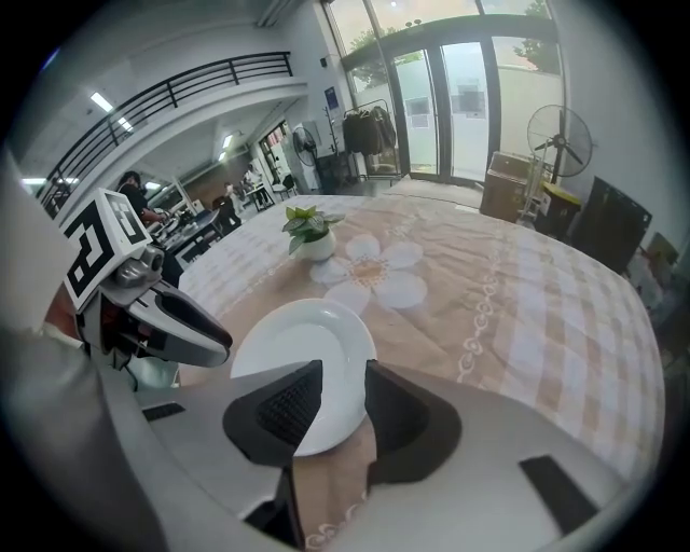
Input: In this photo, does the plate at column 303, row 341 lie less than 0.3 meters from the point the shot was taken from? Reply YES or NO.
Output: YES
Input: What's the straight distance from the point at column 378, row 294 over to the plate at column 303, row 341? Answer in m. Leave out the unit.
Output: 0.10
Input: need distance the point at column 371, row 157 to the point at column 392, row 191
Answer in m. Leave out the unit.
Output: 1.12
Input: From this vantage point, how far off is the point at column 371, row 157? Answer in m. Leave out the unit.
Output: 2.82
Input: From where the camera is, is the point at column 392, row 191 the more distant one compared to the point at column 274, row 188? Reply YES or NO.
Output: NO
